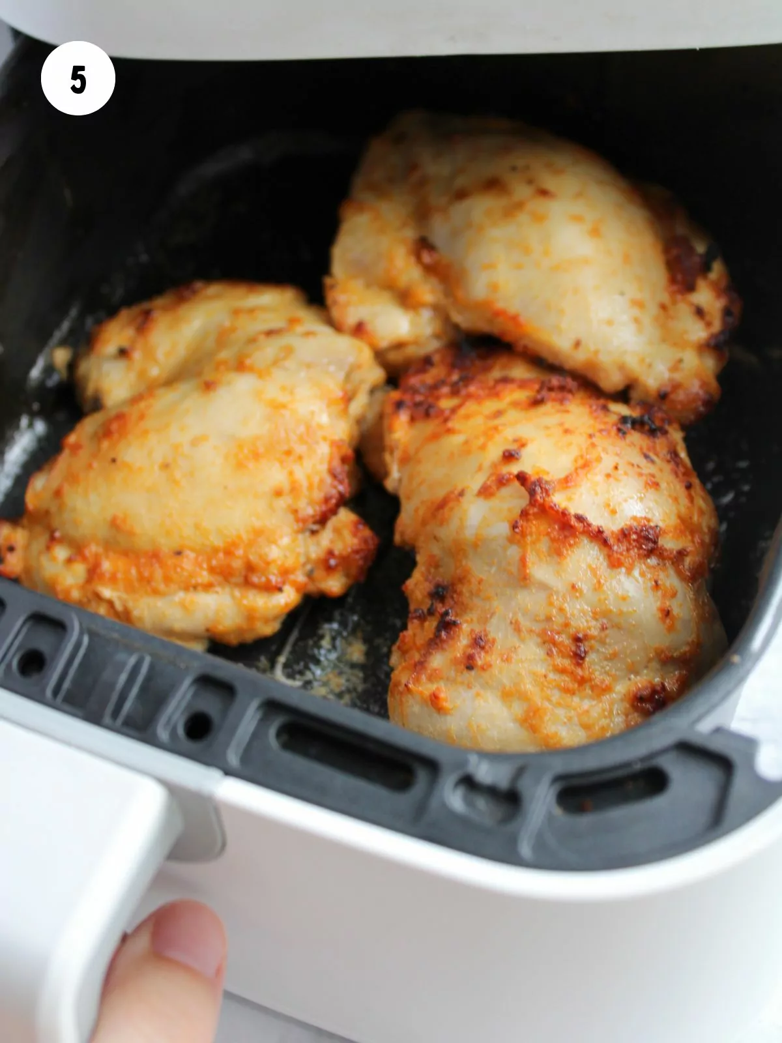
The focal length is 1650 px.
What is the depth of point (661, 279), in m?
0.409
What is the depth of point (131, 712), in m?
0.316
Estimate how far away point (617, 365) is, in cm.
39.4
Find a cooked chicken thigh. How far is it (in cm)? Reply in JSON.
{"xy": [530, 260], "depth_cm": 39.8}
